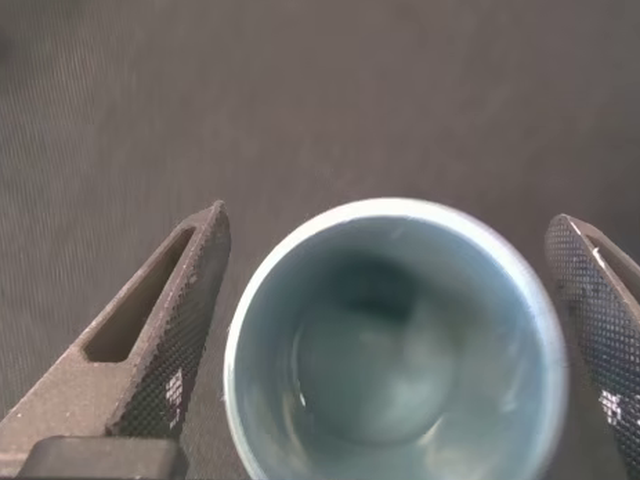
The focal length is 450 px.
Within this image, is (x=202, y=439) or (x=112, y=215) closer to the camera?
(x=202, y=439)

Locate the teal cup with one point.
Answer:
(394, 345)

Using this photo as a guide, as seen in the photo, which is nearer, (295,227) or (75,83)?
(295,227)

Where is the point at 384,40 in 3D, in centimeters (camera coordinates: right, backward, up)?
(3.3, -22.4, 10.0)

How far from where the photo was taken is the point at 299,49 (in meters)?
0.225

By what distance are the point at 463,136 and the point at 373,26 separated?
2.87 inches

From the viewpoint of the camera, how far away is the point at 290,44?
226mm

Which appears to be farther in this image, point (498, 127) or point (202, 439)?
point (498, 127)

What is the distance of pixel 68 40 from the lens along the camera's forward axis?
0.773ft

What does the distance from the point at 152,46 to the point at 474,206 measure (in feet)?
0.581

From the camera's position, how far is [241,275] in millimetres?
202

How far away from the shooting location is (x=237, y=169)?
0.213m

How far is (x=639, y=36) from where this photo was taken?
0.218 meters

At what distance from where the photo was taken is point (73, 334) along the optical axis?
20.1cm

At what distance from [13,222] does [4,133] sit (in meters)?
0.045

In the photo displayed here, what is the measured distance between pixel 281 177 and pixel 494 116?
107 millimetres

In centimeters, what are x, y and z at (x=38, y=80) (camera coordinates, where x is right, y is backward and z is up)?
(-13.8, -23.1, 7.8)

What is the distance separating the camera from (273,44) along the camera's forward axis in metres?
0.227
